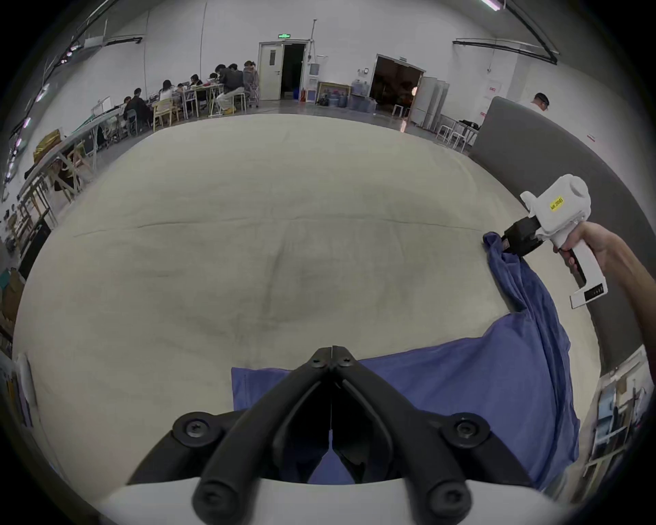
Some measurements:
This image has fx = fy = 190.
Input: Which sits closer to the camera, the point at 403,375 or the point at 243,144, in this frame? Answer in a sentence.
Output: Of the point at 243,144 and the point at 403,375, the one nearer the lens is the point at 403,375.
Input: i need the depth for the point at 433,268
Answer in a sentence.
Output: The point at 433,268 lies at roughly 247 millimetres from the camera.
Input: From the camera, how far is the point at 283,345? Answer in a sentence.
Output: The camera is separated from the point at 283,345 by 163 millimetres.
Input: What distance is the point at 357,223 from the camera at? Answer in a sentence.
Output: The estimated depth of the point at 357,223 from the camera is 282 millimetres.
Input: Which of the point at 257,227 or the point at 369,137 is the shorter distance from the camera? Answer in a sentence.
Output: Between the point at 257,227 and the point at 369,137, the one more in the foreground is the point at 257,227.
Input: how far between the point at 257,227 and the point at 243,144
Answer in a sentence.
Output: The 3D distance between the point at 257,227 and the point at 243,144 comes to 385 millimetres.
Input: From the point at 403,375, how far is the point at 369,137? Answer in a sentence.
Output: A string stretched from the point at 403,375 to the point at 369,137 would measure 767 millimetres.
